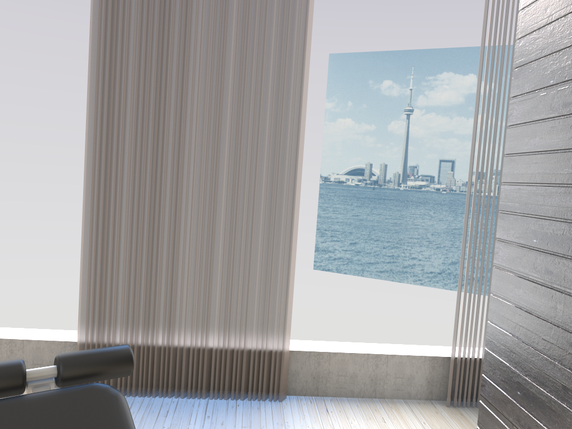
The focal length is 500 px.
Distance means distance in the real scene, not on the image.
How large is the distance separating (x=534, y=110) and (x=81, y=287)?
2294mm

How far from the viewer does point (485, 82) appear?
266cm

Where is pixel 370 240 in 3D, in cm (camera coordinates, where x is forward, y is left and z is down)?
(3252, -555, 170)

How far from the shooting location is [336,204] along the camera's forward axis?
1317 inches

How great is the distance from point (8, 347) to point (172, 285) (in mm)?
948

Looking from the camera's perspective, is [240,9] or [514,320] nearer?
[514,320]

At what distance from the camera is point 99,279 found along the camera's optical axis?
2.58m

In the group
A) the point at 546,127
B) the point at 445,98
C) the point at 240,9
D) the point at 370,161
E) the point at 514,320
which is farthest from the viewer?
the point at 370,161

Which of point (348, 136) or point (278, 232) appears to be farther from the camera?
point (348, 136)

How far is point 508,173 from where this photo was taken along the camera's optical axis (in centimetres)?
219

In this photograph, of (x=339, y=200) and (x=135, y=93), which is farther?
(x=339, y=200)

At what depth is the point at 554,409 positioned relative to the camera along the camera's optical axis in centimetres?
177

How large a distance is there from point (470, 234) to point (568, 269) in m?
0.99

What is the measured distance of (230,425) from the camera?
95.2 inches

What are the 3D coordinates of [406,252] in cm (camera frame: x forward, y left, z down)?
(3152, -766, 243)

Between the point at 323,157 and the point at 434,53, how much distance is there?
9.47 meters

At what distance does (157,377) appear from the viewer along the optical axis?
2.66m

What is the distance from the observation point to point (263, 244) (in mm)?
2639

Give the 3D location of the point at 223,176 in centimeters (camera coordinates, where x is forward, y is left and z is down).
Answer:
(259, 33, -20)

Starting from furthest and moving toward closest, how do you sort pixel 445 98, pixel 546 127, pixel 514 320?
pixel 445 98 → pixel 514 320 → pixel 546 127

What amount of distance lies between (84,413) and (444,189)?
1222 inches

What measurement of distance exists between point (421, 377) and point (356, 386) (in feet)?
1.25

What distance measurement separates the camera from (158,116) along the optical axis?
8.36ft
